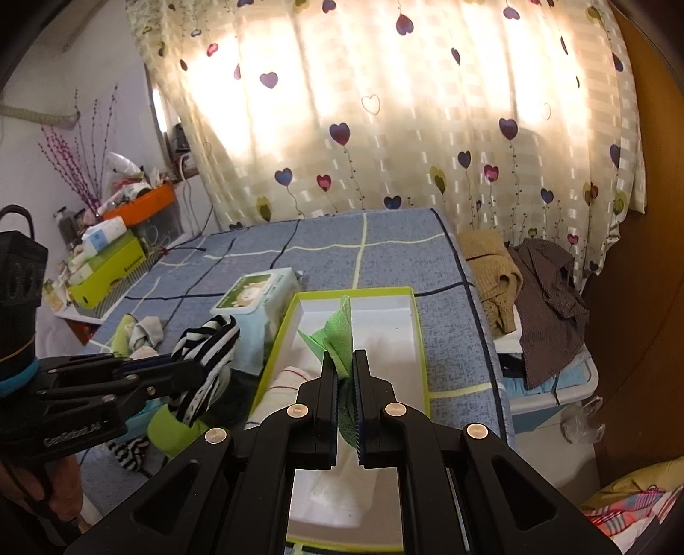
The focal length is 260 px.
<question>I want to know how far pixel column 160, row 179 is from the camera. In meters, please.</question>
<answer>0.697 m</answer>
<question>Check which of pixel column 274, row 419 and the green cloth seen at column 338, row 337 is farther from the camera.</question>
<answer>The green cloth seen at column 338, row 337</answer>
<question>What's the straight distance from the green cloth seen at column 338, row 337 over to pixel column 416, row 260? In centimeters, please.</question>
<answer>33.4 cm</answer>
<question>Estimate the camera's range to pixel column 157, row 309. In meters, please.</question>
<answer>0.447 m</answer>
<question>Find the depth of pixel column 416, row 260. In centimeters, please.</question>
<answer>41.7 cm</answer>
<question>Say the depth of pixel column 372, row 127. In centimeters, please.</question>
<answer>54.4 cm</answer>
